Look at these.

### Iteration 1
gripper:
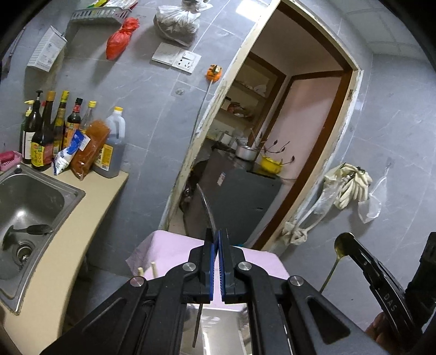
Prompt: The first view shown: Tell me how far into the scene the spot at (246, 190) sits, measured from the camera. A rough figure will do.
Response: I'd estimate 4 ft.

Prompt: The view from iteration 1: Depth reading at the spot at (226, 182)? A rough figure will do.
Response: It's about 4 ft away.


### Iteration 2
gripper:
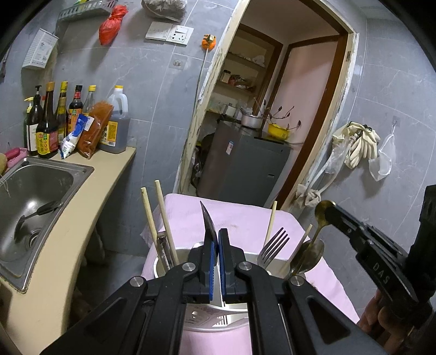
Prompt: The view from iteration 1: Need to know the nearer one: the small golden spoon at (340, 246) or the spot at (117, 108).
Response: The small golden spoon at (340, 246), by the look of it.

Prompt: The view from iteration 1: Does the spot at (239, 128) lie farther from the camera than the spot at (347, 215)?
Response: Yep.

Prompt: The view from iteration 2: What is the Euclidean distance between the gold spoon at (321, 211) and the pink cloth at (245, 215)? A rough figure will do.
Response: Roughly 1 ft.

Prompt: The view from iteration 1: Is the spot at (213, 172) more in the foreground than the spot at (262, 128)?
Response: Yep.

